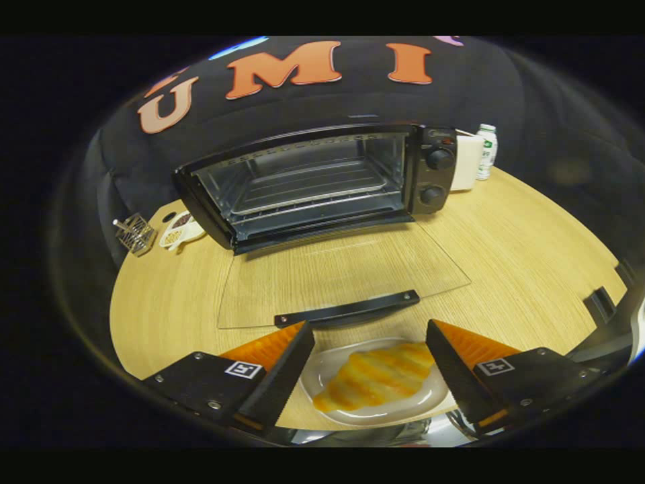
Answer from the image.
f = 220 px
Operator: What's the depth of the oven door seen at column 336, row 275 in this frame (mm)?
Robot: ~295 mm.
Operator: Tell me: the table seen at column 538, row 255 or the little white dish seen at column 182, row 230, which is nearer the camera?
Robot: The table.
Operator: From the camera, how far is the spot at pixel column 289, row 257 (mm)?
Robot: ~338 mm.
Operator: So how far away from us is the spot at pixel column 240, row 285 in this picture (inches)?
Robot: ~12 in.
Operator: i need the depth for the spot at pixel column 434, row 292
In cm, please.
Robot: ~25 cm.
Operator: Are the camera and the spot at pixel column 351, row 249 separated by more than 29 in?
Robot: No.
